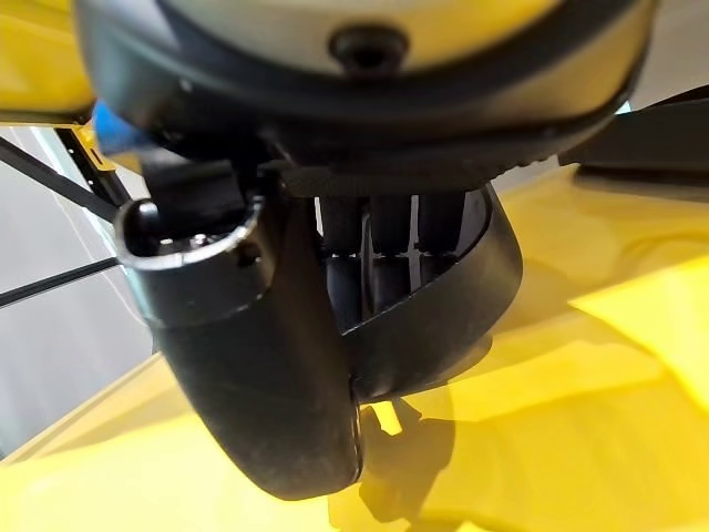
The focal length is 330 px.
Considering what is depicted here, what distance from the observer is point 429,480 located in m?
0.097

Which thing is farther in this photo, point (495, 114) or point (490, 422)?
point (490, 422)

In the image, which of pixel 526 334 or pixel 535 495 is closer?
pixel 535 495

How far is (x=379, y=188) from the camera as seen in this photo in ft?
0.205

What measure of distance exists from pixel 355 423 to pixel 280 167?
59 millimetres

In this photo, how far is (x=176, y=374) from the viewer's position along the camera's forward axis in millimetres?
60

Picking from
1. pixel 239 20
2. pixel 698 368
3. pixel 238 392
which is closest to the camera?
pixel 239 20

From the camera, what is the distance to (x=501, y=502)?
8.3 centimetres

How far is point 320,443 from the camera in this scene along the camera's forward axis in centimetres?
7.0

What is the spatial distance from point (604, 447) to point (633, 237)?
0.122m

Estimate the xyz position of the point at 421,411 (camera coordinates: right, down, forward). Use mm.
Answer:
(24, 49, 121)

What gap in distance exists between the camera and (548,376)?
10.9cm

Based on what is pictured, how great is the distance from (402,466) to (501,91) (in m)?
0.104

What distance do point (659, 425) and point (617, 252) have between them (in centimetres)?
10.0

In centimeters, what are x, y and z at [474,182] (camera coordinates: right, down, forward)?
(2.2, -1.8, 6.2)

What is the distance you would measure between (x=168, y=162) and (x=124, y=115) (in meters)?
0.010

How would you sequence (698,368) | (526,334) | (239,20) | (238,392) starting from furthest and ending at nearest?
(526,334) → (698,368) → (238,392) → (239,20)

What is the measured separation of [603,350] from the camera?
10.7 centimetres

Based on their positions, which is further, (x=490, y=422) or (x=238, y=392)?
(x=490, y=422)

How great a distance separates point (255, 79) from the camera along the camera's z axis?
43 millimetres

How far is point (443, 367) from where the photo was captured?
0.315 ft

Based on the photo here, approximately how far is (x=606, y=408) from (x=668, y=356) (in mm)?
26

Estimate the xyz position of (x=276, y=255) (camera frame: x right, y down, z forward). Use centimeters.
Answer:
(-1.3, -0.4, 5.5)
